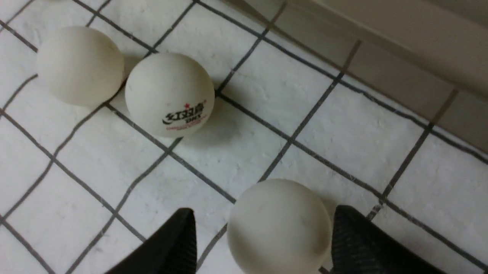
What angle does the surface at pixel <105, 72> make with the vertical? approximately 20 deg
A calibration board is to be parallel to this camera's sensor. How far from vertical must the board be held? approximately 68 deg
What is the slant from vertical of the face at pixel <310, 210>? approximately 45 deg
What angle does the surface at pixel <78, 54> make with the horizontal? approximately 28 deg
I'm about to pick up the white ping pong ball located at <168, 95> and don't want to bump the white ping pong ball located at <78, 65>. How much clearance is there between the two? approximately 2 centimetres
